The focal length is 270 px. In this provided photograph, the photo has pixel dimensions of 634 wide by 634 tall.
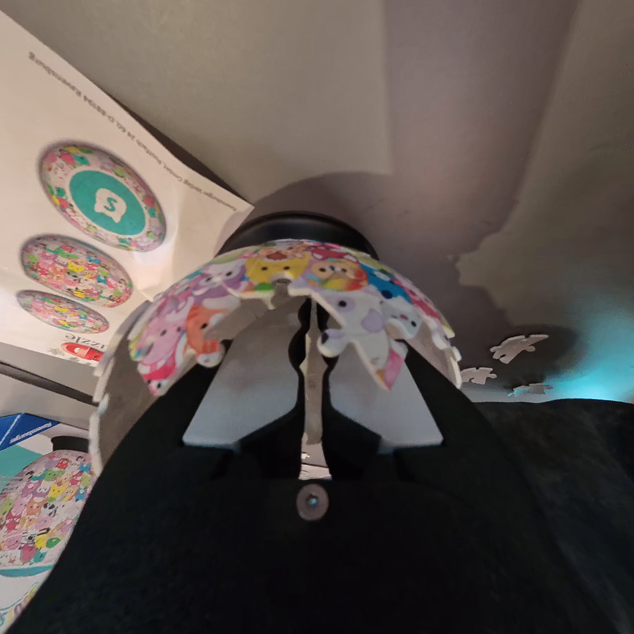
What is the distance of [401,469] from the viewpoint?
5.9cm

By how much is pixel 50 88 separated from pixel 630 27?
173 mm

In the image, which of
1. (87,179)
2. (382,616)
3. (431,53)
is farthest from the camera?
(87,179)

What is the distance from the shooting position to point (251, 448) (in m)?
0.064

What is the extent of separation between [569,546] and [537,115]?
24.5 cm

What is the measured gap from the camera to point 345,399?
0.073 m

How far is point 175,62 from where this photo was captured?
7.9 cm

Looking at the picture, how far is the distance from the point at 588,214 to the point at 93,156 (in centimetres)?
20.8

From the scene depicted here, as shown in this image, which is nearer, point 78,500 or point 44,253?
point 44,253

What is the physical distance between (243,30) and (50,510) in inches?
18.35

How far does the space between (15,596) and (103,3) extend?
470 mm

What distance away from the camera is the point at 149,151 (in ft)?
0.310

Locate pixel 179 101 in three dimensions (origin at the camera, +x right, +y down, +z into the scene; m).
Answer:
(-0.045, -0.070, 0.087)

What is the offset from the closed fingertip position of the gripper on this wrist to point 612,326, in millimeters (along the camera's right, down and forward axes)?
(213, 17, 47)

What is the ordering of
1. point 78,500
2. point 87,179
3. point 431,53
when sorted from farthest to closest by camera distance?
point 78,500
point 87,179
point 431,53

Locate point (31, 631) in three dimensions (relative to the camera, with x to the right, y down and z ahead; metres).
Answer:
(-0.041, 0.046, 0.038)

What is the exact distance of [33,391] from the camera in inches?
10.10

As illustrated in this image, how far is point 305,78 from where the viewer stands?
0.083 metres

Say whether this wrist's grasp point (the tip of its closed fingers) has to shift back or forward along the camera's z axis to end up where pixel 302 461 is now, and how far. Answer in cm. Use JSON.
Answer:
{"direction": "forward", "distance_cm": 39.9}

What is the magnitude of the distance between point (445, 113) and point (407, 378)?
90mm

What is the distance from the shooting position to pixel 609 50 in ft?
0.260

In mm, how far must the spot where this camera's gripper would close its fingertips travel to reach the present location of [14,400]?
345

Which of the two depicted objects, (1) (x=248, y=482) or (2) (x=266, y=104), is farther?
(2) (x=266, y=104)

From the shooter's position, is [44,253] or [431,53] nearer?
[431,53]

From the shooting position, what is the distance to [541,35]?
7.7cm

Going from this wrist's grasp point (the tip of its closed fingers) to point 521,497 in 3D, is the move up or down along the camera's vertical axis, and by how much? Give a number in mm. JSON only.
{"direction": "down", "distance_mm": 46}

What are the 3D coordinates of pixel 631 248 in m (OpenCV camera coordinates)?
(0.161, -0.035, 0.137)
